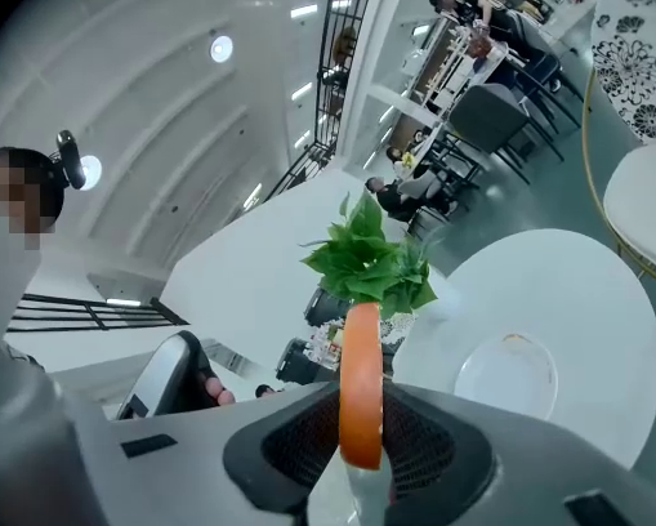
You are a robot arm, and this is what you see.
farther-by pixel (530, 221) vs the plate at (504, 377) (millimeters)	767
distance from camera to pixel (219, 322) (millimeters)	2954
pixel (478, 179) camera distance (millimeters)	1902
